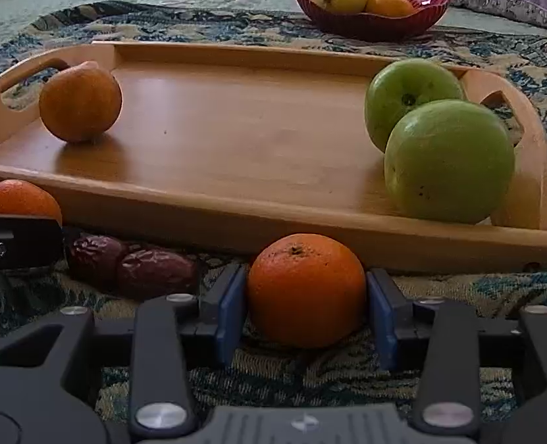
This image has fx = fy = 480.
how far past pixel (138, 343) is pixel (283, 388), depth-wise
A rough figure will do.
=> About 3 inches
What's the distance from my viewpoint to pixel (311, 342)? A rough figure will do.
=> About 5 inches
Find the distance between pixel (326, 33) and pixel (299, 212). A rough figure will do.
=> About 18 inches
